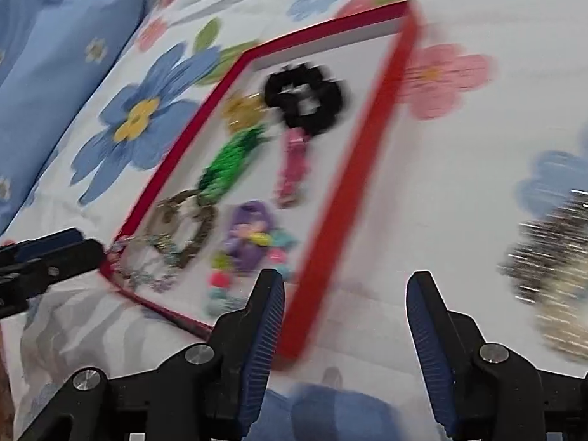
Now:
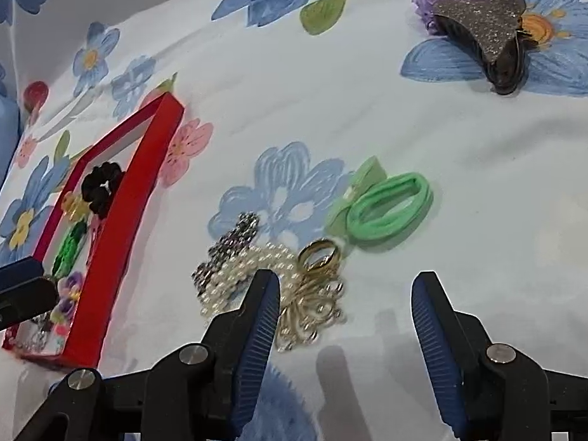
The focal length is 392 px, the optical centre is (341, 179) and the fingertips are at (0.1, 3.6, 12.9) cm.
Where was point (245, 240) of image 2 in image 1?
[587, 227]
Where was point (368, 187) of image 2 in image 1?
out of view
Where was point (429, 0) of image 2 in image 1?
out of view
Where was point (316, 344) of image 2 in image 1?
out of view
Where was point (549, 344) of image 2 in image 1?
out of view
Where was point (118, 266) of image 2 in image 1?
[349, 211]
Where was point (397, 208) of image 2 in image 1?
out of view
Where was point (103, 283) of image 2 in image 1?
[335, 234]
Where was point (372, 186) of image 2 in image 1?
out of view
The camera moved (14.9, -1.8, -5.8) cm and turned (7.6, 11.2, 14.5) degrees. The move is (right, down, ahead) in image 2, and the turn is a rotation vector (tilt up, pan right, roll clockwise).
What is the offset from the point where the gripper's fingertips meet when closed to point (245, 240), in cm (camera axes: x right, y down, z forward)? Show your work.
In image 1: (587, 227)
Lens distortion: too large to triangulate
Depth by eye ≈ 23.6 cm
Right of the camera ≈ -5.9 cm
Down from the camera ≈ 3.8 cm
From the fingertips = (right, down, depth) - fingertips = (-5.9, 3.8, 23.6) - (0.1, 3.6, 12.9) = (-6.0, 0.2, 10.7) cm
If I closed now, would that point be between the fingertips? no
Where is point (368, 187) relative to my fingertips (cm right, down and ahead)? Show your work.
In image 1: out of view, so can't triangulate
Depth by eye ≈ 19.6 cm
Right of the camera = (x - centre x) · depth / focal length = (368 - 341) · 19.6 / 392 = 1.4 cm
Down from the camera = (y - centre y) · depth / focal length = (187 - 179) · 19.6 / 392 = 0.4 cm
From the fingertips = (right, down, depth) - fingertips = (1.4, 0.4, 19.6) - (0.1, 3.6, 12.9) = (1.3, -3.2, 6.7) cm
If I closed now, would that point be between the fingertips? no
